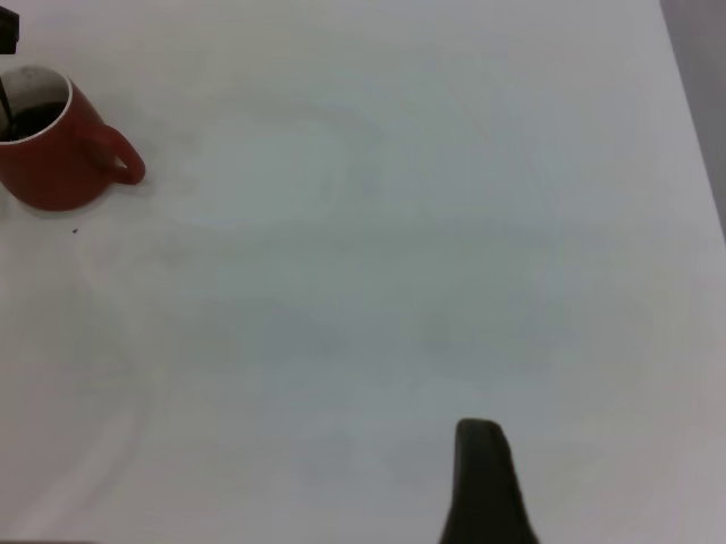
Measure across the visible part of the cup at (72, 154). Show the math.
Real size ≈ 10.4 cm
Edges: (72, 83), (72, 209)
Size in pixels = 209 − 83 = 126 px
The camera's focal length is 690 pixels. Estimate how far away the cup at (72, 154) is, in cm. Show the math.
Depth = focal length × real size ÷ size in pixels = 690 × 10.4 ÷ 126 = 57.0 cm
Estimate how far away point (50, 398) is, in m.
0.497
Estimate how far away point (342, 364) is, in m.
0.504
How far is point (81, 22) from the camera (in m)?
0.691
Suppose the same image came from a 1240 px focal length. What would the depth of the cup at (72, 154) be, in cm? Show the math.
Depth = focal length × real size ÷ size in pixels = 1240 × 10.4 ÷ 126 = 102.3 cm
